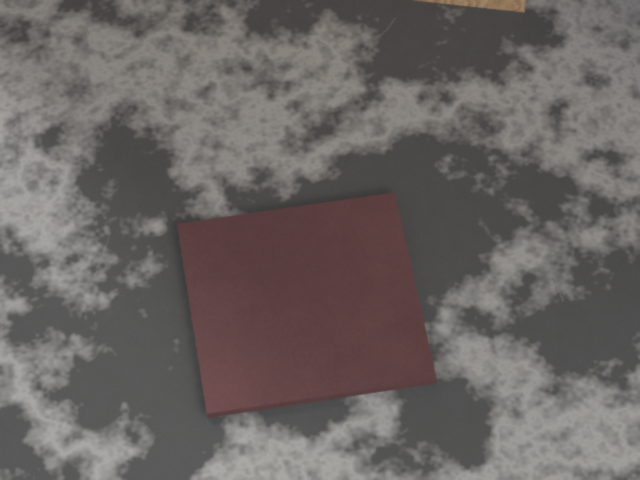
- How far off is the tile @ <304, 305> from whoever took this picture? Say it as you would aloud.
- seventy-three centimetres
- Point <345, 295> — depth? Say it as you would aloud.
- seventy-three centimetres
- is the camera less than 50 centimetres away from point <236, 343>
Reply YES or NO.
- NO
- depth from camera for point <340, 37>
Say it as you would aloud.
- eighty centimetres
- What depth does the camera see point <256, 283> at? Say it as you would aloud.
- seventy-three centimetres
